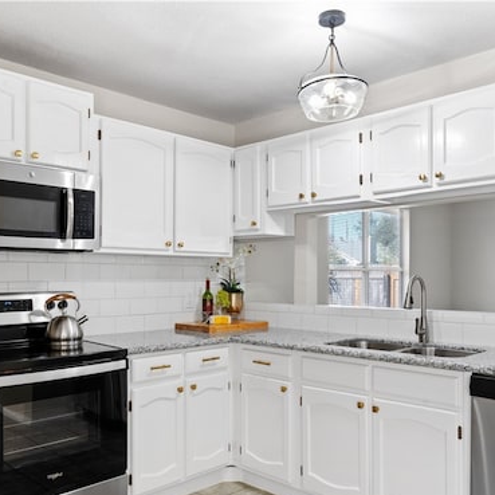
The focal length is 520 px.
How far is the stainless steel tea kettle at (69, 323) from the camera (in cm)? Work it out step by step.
Edges: (67, 293), (67, 350)
True size ≈ 30.4 cm
Size in the image = 350 - 293 = 57 px
Depth = focal length · true size / size in the image = 520 · 30.4 / 57 = 277.3 cm
